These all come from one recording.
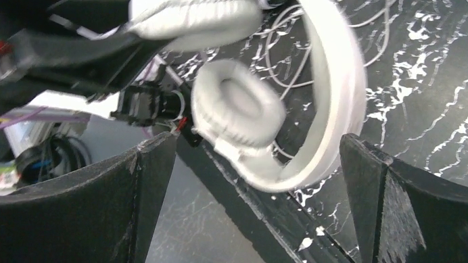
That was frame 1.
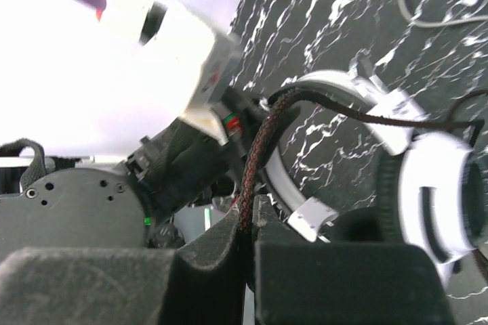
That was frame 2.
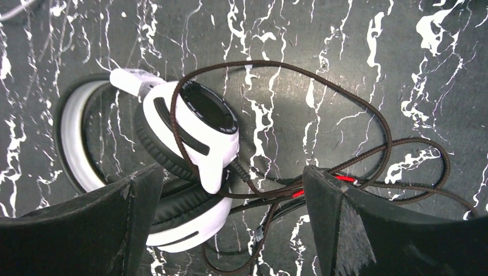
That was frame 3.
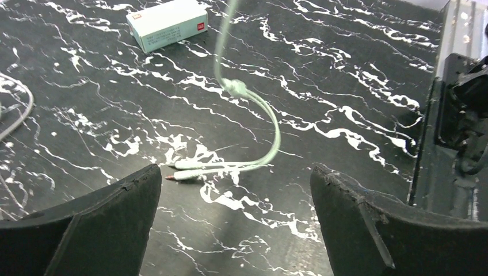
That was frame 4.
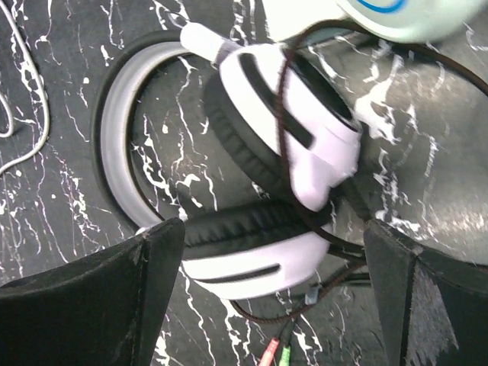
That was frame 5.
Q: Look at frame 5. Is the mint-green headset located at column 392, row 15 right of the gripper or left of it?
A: Right.
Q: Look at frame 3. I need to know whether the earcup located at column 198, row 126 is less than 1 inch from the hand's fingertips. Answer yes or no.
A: No.
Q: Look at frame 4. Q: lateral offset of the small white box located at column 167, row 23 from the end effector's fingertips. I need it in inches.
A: 4.2 inches to the left.
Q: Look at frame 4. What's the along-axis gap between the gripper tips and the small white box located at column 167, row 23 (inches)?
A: About 11.6 inches.
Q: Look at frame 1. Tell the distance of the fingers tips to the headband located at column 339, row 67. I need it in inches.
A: About 2.6 inches.
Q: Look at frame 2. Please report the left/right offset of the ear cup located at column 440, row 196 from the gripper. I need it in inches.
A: 4.7 inches to the right.
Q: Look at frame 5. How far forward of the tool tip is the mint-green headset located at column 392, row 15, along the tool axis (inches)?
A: About 2.8 inches.
